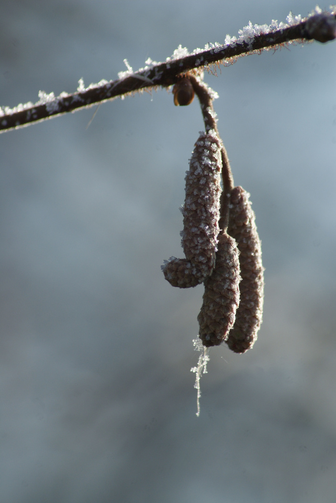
In real life, the ice crystal at (199,368) is about one centimetre long.
Physically, the frost-covered catkin at (248,272) is about two centimetres in length.
Measured from the camera, the ice crystal at (199,368) is seven centimetres away.
